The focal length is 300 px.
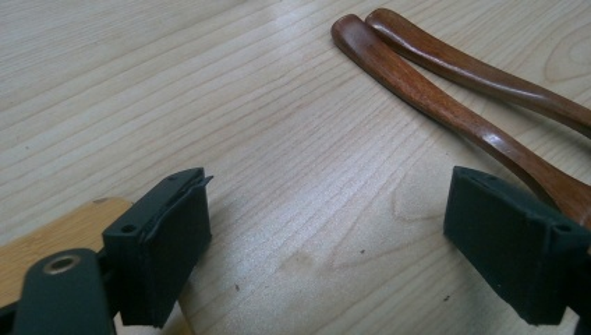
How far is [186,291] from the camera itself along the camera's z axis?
9.3cm

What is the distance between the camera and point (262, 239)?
0.330ft

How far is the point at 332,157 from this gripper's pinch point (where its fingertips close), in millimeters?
12

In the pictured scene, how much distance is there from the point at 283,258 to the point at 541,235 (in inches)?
2.63

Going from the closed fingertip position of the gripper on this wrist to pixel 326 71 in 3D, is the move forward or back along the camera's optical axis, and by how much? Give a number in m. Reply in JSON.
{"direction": "forward", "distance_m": 0.022}

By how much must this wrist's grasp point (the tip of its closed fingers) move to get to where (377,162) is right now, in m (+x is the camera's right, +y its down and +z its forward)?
(0.021, -0.009, 0.000)

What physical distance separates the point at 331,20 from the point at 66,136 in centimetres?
13.0

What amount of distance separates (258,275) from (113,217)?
0.05 metres

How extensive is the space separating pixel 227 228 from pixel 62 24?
0.14 metres

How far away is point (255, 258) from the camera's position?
9.8cm

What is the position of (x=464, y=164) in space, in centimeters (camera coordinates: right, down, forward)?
(6.4, -0.1, 11.4)

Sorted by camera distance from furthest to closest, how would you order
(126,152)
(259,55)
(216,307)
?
(259,55) > (126,152) > (216,307)

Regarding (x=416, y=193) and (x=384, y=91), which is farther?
(x=384, y=91)

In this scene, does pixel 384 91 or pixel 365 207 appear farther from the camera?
pixel 384 91

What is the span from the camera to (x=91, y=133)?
4.73 inches

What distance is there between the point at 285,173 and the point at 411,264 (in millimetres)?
52

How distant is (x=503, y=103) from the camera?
127mm

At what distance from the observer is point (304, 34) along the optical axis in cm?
14.8

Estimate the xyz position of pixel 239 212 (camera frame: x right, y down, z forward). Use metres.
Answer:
(-0.020, 0.016, 0.105)

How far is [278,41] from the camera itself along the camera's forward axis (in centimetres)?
14.5

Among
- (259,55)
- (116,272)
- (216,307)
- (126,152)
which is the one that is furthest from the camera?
(259,55)

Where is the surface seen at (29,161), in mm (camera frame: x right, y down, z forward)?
(-101, -3, 114)

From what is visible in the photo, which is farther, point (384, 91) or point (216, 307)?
point (384, 91)

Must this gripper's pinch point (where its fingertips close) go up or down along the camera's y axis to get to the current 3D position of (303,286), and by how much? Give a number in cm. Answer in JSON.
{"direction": "down", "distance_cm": 2.9}

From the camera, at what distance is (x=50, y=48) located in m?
0.14

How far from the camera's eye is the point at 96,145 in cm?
11.7

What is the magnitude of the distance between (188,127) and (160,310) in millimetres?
74
